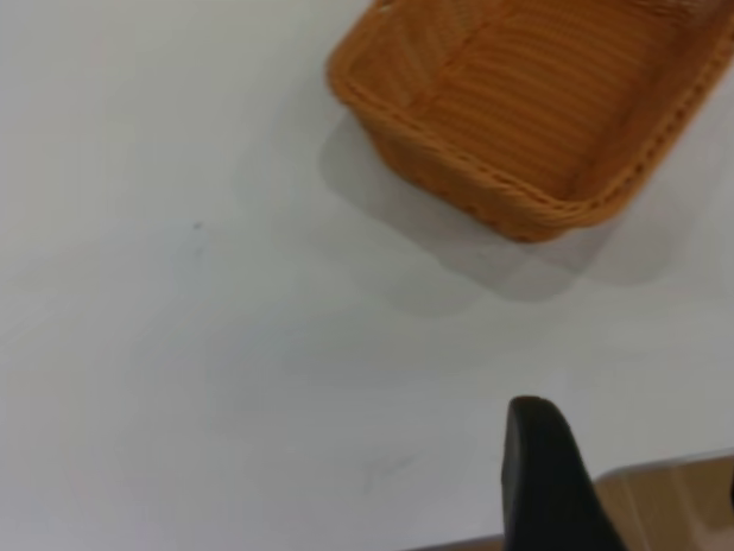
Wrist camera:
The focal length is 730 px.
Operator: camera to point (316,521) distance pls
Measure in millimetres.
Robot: Maybe 409 millimetres.
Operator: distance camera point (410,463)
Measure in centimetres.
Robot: Approximately 42.2 centimetres.
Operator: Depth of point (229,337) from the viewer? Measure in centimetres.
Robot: Looks like 46.4 centimetres.
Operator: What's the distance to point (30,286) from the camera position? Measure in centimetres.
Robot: 48.7 centimetres or so.
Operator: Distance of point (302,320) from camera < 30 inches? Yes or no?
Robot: yes
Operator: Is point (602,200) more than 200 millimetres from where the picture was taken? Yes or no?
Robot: yes
